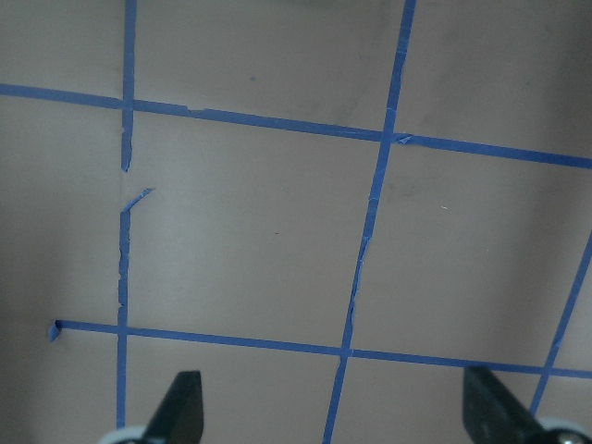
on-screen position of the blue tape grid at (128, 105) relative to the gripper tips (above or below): above
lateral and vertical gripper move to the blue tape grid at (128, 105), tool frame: left by 17 cm, up by 14 cm
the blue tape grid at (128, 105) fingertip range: 33 cm
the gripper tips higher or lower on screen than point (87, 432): higher
